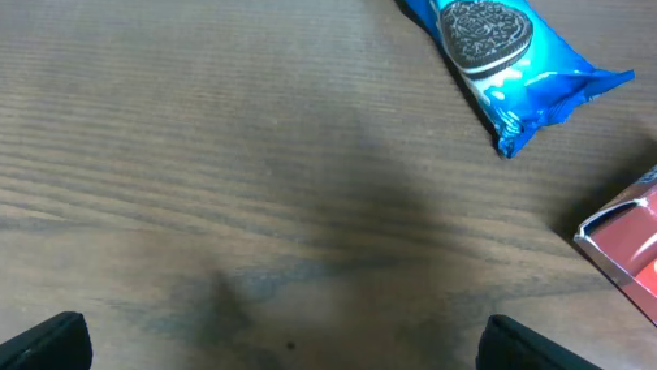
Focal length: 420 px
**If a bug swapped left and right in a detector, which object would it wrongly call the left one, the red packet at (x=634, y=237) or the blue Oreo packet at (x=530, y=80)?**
The red packet

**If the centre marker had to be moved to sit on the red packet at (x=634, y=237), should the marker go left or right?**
Right

